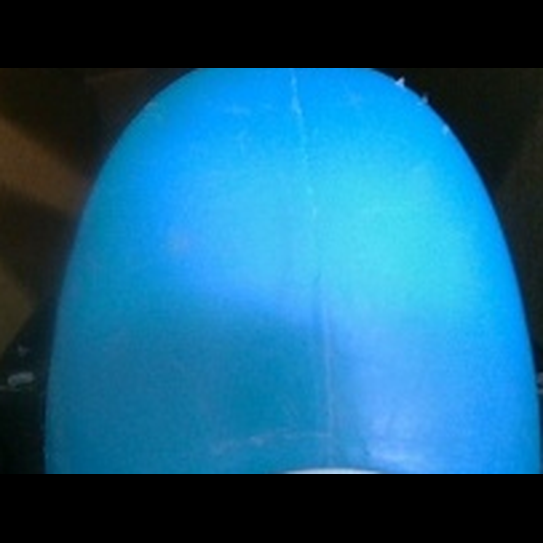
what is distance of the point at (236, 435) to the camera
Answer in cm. It's roughly 6.3 centimeters from the lens.
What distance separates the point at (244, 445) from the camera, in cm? Looks like 6.3 centimeters.
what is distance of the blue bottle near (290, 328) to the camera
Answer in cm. Its depth is about 6.5 centimeters.
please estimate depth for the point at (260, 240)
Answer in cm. Somewhere near 6.8 centimeters.
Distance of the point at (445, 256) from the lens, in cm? Close to 7.3 centimeters.
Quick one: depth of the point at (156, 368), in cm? The depth is 6.5 centimeters.
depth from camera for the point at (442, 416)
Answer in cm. That's 6.8 centimeters.
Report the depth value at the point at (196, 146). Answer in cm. The point at (196, 146) sits about 7.2 centimeters away.
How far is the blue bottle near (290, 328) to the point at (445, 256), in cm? I get 2.2 centimeters.
